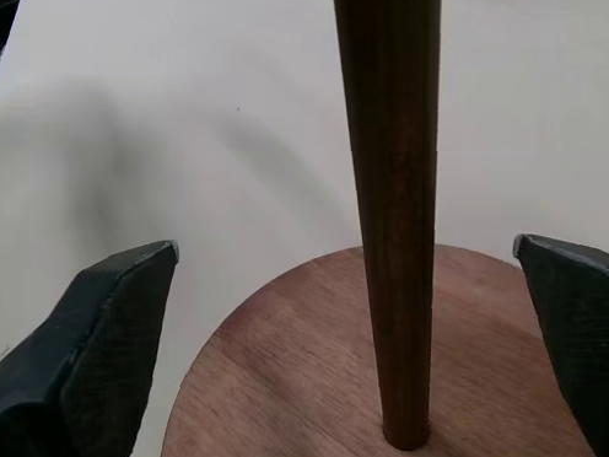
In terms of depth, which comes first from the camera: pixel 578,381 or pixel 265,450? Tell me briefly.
Out of pixel 578,381 and pixel 265,450, closest to the camera is pixel 578,381.
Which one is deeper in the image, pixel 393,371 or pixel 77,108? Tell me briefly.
Between pixel 77,108 and pixel 393,371, the more distant from the lens is pixel 77,108.
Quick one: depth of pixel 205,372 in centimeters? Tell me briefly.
Pixel 205,372 is at a depth of 15.5cm.
